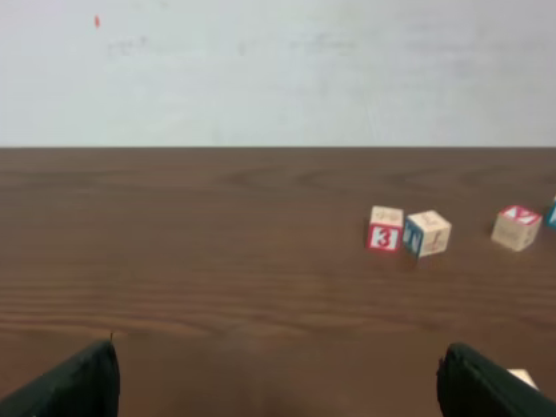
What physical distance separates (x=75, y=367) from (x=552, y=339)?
1.150 feet

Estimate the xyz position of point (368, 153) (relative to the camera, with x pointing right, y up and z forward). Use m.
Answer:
(0.128, 0.077, 0.611)

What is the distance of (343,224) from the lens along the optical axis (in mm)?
455

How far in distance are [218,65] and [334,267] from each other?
0.318m

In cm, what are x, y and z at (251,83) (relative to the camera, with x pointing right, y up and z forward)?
(-3.5, 16.5, 57.4)

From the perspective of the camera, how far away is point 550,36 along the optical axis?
0.547m

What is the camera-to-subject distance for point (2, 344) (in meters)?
0.315

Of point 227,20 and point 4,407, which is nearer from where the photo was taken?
point 4,407

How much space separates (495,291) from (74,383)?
36.7 centimetres

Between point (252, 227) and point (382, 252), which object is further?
point (252, 227)

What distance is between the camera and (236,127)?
60.4 centimetres

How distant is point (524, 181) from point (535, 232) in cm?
15.1

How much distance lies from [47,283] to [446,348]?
330 mm

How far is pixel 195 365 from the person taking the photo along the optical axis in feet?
0.984

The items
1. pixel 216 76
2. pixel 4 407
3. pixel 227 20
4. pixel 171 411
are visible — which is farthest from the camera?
pixel 216 76

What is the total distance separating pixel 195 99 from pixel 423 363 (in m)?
0.436

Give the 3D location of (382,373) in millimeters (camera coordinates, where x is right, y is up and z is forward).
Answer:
(71, -113, 295)

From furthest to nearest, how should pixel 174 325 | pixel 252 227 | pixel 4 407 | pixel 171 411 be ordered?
pixel 252 227 > pixel 174 325 > pixel 171 411 > pixel 4 407

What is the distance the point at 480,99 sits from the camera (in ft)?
1.930

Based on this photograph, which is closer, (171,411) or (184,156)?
(171,411)

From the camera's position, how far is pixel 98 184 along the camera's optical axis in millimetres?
529

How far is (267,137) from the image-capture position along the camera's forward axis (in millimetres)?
613

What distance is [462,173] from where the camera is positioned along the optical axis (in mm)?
558
